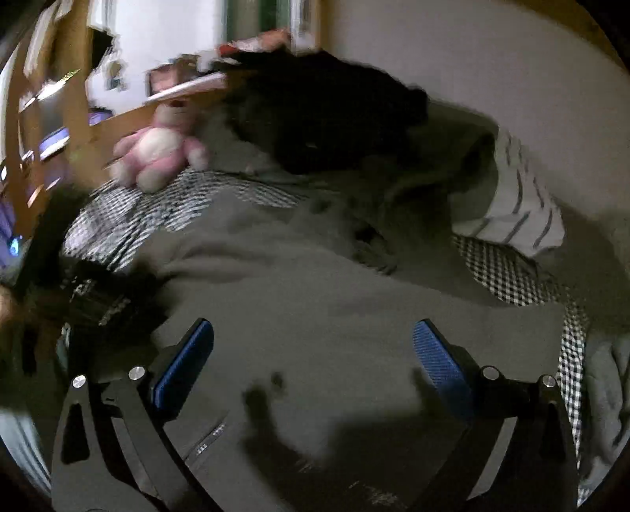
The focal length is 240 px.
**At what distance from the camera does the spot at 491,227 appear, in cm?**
Its depth is about 32.5 centimetres.

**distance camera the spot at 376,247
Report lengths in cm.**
Approximately 29.1 centimetres.

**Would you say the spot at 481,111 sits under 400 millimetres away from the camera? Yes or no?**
no

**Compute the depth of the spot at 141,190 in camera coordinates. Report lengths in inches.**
About 17.9 inches from the camera.

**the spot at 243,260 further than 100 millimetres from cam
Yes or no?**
yes

